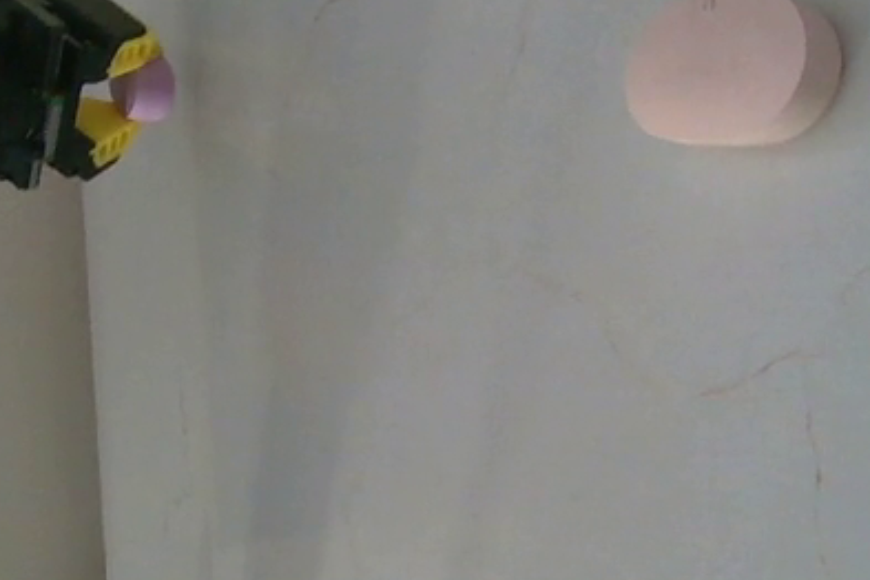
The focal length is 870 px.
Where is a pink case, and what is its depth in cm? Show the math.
Pixel: (733, 65)
Edge pixels: (627, 67), (842, 67)
Apparent size = 842 − 627 = 215 px
True size ≈ 5.9 cm
Distance from the camera = focal length × true size / apparent size = 870 × 5.9 / 215 = 23.9 cm
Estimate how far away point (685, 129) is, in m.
0.242
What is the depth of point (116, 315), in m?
0.697
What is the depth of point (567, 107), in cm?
30.8
